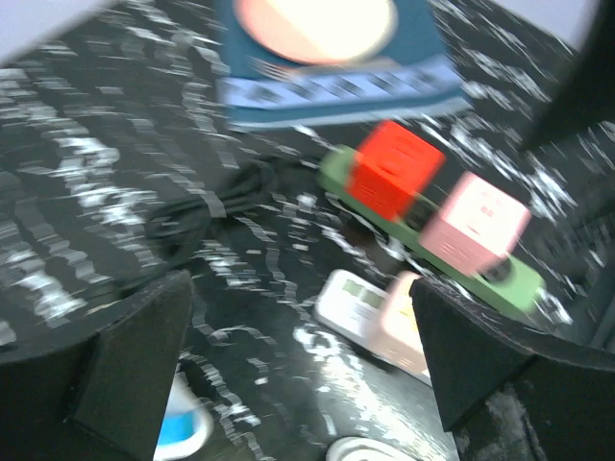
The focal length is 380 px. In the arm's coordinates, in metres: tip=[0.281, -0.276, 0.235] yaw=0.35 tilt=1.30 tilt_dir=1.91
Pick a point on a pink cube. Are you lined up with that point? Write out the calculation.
Pink cube: at (475, 230)
Where the gripper would land if lowered vertically: (292, 353)
Offset right in the picture: about 0.149 m
Offset up in the picture: about 0.090 m
Picture right, in the arm's axes = (cos(yaw), sin(yaw)) = (cos(0.35), sin(0.35)) = (0.939, 0.343)
Picture up, in the arm's axes = (-sin(yaw), cos(yaw)) = (-0.343, 0.939)
Move = offset right * picture right + offset up * picture up = 0.149 * (0.939, 0.343) + 0.090 * (-0.343, 0.939) = (0.109, 0.136) m
Goal = tip + move = (0.281, -0.276) + (0.109, 0.136) = (0.390, -0.140) m
Distance to move = sqrt(0.109^2 + 0.136^2) = 0.174 m
Lined up (within 0.02 m)? 0.174 >= 0.02, so no
